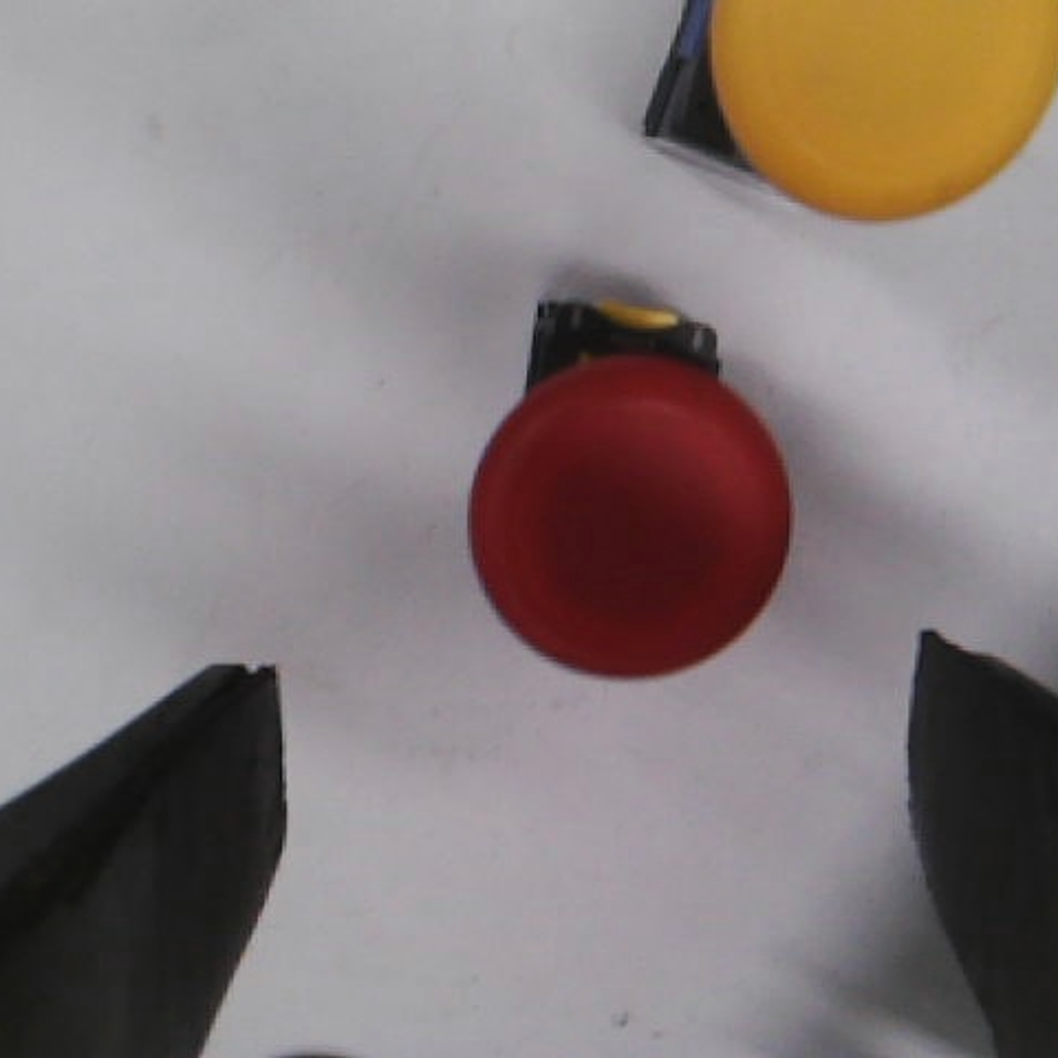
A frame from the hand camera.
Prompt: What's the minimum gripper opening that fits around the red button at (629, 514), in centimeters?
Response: 3.8 centimeters.

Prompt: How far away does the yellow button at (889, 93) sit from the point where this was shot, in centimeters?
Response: 11.8 centimeters.

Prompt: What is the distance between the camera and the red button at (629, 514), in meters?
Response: 0.128 meters.

